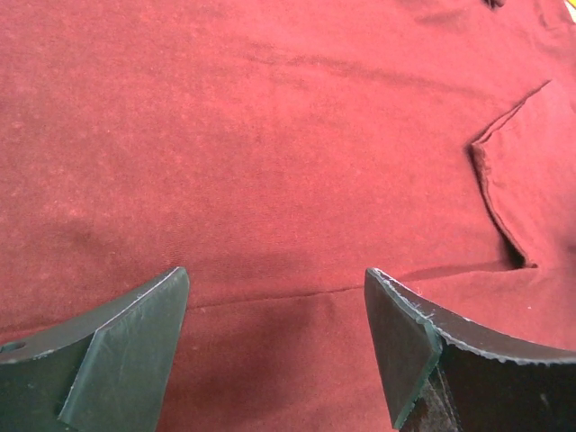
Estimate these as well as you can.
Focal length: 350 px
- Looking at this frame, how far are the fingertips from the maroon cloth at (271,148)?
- around 7.2 cm
